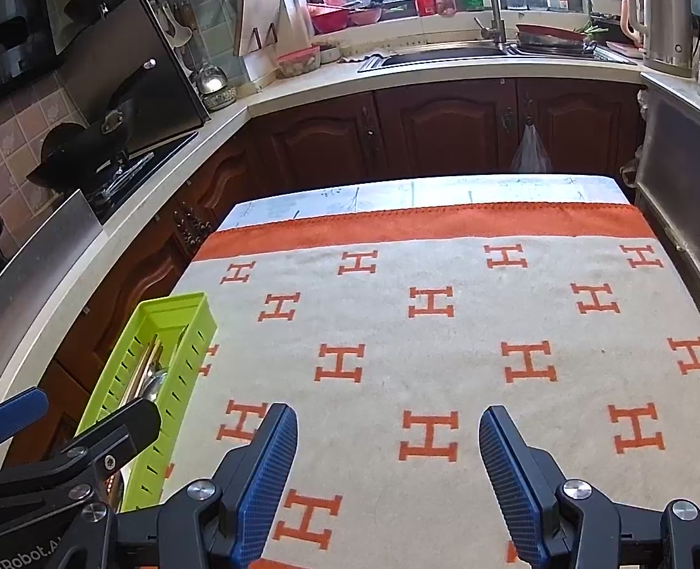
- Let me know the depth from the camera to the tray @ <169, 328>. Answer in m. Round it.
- That's 0.47 m.
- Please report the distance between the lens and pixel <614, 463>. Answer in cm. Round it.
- The camera is 22 cm from pixel <614, 463>.
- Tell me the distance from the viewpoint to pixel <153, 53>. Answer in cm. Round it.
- Around 78 cm.
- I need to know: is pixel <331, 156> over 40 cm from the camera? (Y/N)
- Y.
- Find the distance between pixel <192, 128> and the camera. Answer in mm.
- Approximately 960 mm.
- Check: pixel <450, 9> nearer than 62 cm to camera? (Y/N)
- N.
